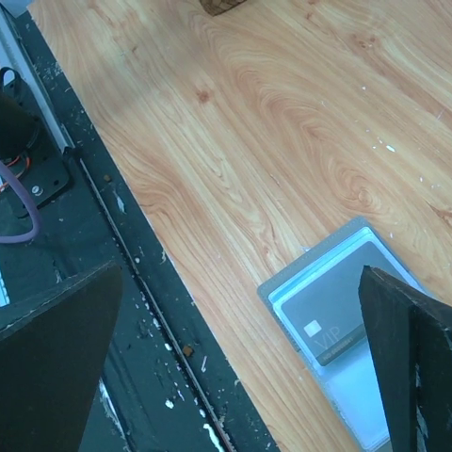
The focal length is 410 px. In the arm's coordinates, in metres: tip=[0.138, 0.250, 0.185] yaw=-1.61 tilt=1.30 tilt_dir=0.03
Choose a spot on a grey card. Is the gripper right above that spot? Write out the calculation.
Grey card: pixel (328, 320)
Spot straight below the gripper: (303, 336)
Offset right in the image ≈ 0.019 m
Offset up in the image ≈ 0.011 m
Image right, in the arm's axes = (cos(yaw), sin(yaw)) = (cos(-1.61), sin(-1.61)) = (-0.039, -0.999)
Image up, in the arm's axes = (-sin(yaw), cos(yaw)) = (0.999, -0.039)
Move = offset right × image right + offset up × image up = 0.019 × (-0.039, -0.999) + 0.011 × (0.999, -0.039) = (0.010, -0.019) m
New position = tip + move = (0.138, 0.250) + (0.010, -0.019) = (0.148, 0.231) m
Length of the move = √(0.010² + (-0.019)²) = 0.021 m
Lined up (within 0.02 m)? 0.021 ≥ 0.02, so no
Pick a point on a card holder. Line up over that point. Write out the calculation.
Card holder: pixel (363, 400)
Spot straight below the gripper: (303, 336)
Offset right in the image ≈ 0.039 m
Offset up in the image ≈ -0.044 m
Image right, in the arm's axes = (cos(yaw), sin(yaw)) = (cos(-1.61), sin(-1.61)) = (-0.039, -0.999)
Image up, in the arm's axes = (-sin(yaw), cos(yaw)) = (0.999, -0.039)
Move = offset right × image right + offset up × image up = 0.039 × (-0.039, -0.999) + (-0.044) × (0.999, -0.039) = (-0.045, -0.037) m
New position = tip + move = (0.138, 0.250) + (-0.045, -0.037) = (0.093, 0.213) m
Length of the move = √((-0.045)² + (-0.037)²) = 0.058 m
Lined up before moving (within 0.02 m)? 0.058 ≥ 0.02, so no
